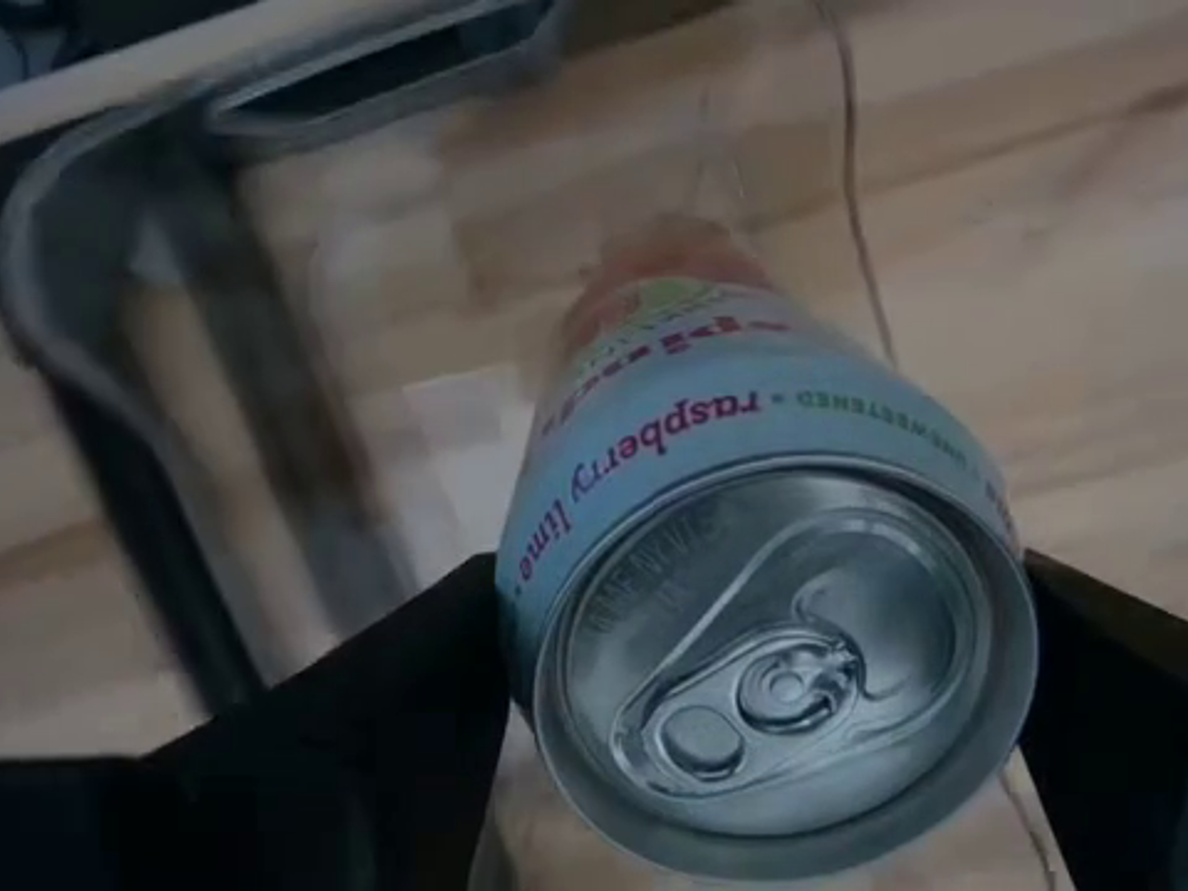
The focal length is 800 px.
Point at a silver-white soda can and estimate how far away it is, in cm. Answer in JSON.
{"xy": [770, 634], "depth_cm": 8.7}
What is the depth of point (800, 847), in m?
0.094
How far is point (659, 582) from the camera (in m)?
0.085
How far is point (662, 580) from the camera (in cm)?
8.5
